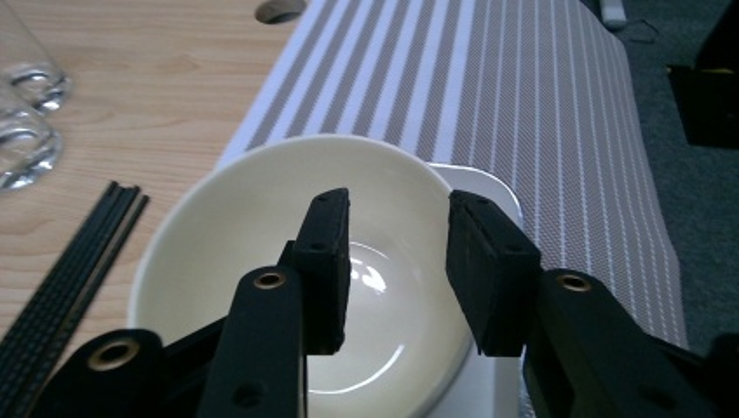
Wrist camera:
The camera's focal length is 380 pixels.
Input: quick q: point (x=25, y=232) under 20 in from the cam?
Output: yes
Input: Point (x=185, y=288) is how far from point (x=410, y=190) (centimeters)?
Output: 9.8
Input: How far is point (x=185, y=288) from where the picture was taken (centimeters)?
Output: 14.7
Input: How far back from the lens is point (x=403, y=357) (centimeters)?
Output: 17.0
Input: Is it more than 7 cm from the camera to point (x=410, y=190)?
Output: yes
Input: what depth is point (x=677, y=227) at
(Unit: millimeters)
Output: 847
